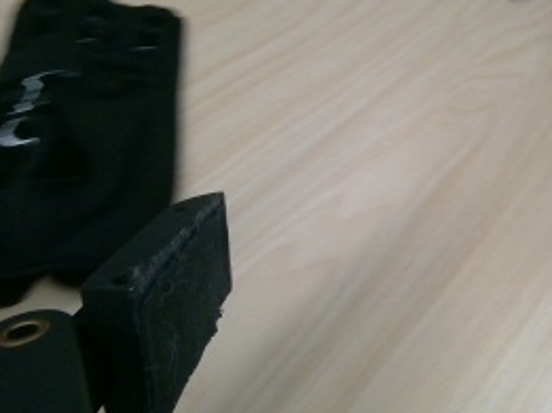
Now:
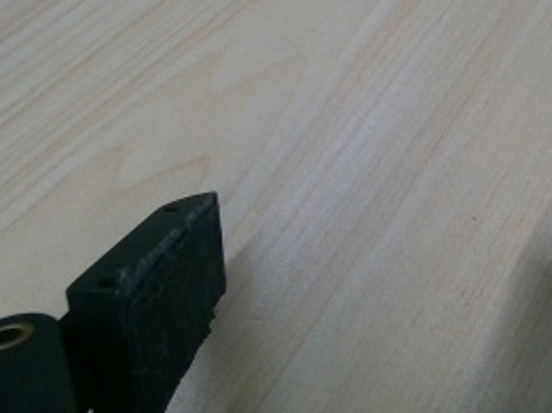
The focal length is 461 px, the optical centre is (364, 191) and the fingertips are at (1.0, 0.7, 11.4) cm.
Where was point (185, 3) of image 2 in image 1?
[322, 156]
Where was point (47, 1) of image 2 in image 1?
[243, 139]
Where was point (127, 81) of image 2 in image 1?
[292, 204]
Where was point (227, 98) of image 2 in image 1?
[347, 225]
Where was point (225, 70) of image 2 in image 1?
[345, 207]
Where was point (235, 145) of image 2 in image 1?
[352, 254]
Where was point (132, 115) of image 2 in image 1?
[295, 226]
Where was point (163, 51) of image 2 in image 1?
[311, 188]
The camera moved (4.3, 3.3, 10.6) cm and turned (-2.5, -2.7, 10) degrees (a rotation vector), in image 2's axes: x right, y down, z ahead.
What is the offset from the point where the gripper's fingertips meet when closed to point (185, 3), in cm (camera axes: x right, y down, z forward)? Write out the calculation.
Match in image 1: (322, 156)
Lens distortion: small
Without the rotation = (322, 156) rotated by (2.5, 2.7, -10) degrees = (336, 142)
Disparity in x = 336 - 185 = 151 px
Pixels from centre = 336 - 364 = -28 px
Depth = (focal length * move right - pixels from centre * move ahead) / disparity = (461 * 4.3 - (-28) * 10.6) / 151 = (1982.3 - (-296.8)) / 151 = 2279.1 / 151 = 15.1 cm
Right of the camera = (x - centre x) * depth / focal length = (185 - 364) * 15.1 / 461 = -5.9 cm
Down from the camera = (y - centre y) * depth / focal length = (3 - 191) * 15.1 / 461 = -6.2 cm
Offset = (right, down, depth) - fingertips = (-5.9, -6.2, 15.1) - (1.0, 0.7, 11.4) = (-6.9, -6.9, 3.7) cm
Would the fingertips close on that exact spot? no
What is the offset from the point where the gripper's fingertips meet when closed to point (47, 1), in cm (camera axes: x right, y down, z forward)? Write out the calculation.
Match in image 1: (243, 139)
Lens distortion: small
Without the rotation = (243, 139) rotated by (2.5, 2.7, -10) degrees = (256, 139)
Disparity in x = 256 - 47 = 209 px
Pixels from centre = 256 - 364 = -108 px
Depth = (focal length * move right - pixels from centre * move ahead) / disparity = (461 * 4.3 - (-108) * 10.6) / 209 = (1982.3 - (-1144.8)) / 209 = 3127.1 / 209 = 15.0 cm
Right of the camera: about -10.5 cm
Down from the camera: about -6.2 cm
Offset = (right, down, depth) - fingertips = (-10.5, -6.2, 15.0) - (1.0, 0.7, 11.4) = (-11.5, -6.9, 3.6) cm
Would the fingertips close on that exact spot? no
